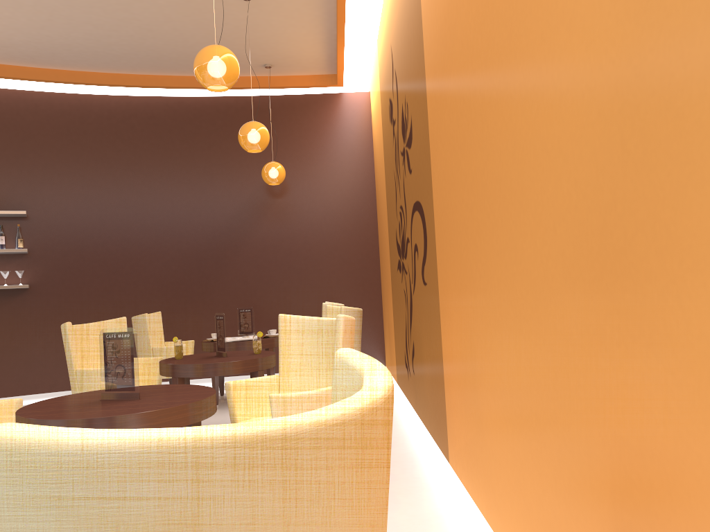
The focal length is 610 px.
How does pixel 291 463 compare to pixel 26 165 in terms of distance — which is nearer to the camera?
pixel 291 463

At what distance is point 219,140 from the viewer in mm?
8126

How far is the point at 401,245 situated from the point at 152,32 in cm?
363

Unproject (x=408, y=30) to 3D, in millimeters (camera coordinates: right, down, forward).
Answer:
(369, -1641, 4275)

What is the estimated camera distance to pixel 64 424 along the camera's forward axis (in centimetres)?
245

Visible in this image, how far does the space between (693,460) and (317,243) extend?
724 cm

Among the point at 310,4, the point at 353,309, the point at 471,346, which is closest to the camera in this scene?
the point at 471,346

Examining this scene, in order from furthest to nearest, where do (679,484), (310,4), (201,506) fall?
(310,4)
(679,484)
(201,506)

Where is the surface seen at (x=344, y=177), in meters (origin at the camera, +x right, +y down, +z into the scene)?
(-0.14, -1.18, 8.24)

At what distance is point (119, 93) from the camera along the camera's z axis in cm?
804

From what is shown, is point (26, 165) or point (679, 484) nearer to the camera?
point (679, 484)

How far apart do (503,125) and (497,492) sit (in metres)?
1.42

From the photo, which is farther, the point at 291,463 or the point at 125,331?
the point at 125,331

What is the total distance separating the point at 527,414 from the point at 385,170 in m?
4.94

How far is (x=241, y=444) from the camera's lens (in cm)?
65

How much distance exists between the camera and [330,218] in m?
8.20

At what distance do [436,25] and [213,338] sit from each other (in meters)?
4.37

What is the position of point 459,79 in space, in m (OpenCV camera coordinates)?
(0.46, -0.83, 2.72)

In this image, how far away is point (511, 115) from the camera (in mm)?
1978

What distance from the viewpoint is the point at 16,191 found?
292 inches

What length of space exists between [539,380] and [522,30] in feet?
3.42

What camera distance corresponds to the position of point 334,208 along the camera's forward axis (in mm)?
8217

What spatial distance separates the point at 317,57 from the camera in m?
7.53
